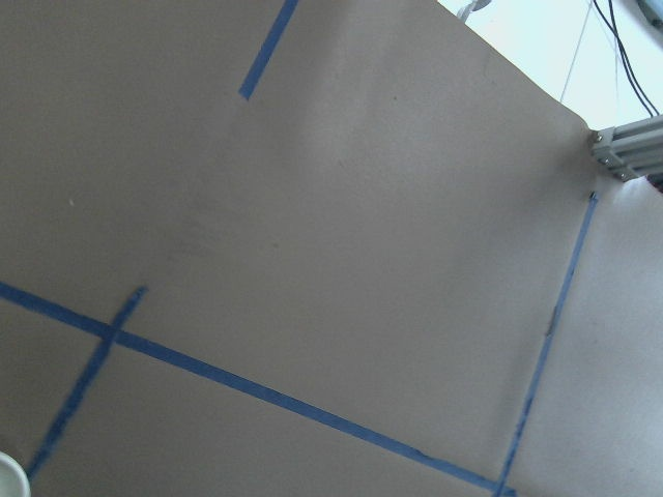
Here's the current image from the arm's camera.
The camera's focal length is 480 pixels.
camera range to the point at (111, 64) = 352 millimetres.
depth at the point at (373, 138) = 431 millimetres.
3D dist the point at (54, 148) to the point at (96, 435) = 199 millimetres.
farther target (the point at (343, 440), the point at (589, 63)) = The point at (589, 63).
